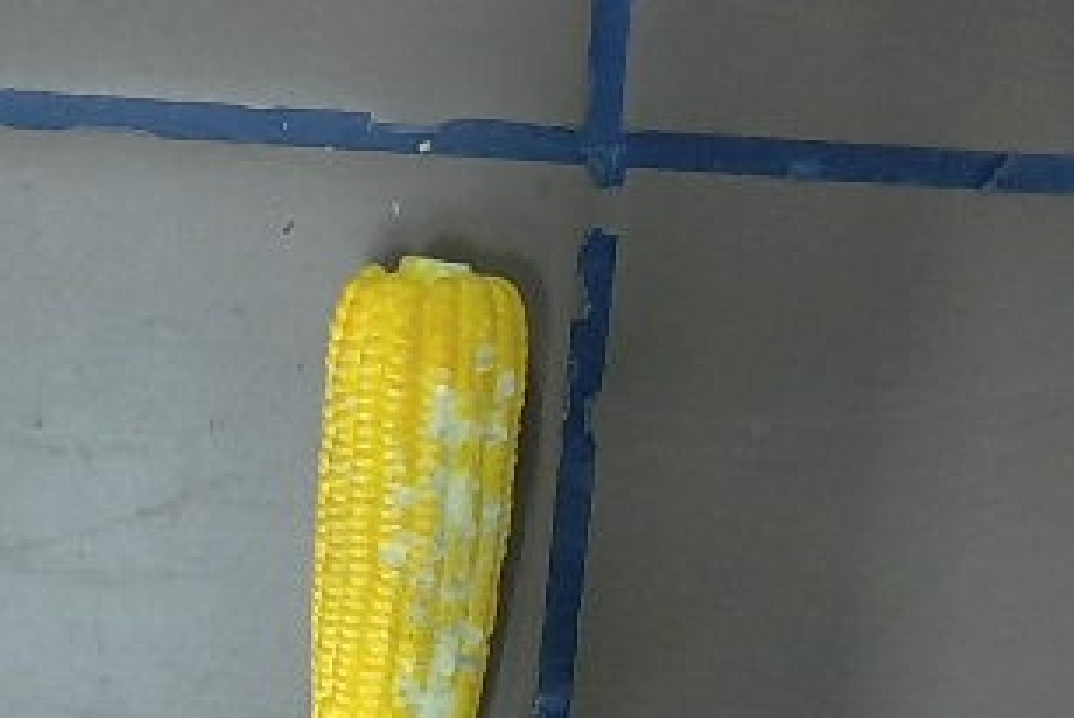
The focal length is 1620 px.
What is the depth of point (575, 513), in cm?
45.8
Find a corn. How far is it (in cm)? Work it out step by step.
Location: (428, 337)
Endpoints: (312, 585), (493, 600)
Size in pixels = sqrt((493 - 312)^2 + (600 - 585)^2) = 182 px
Real size ≈ 4.8 cm
Depth = focal length * real size / size in pixels = 1620 * 4.8 / 182 = 42.7 cm
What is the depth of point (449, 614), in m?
0.419
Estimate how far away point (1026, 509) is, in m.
0.451
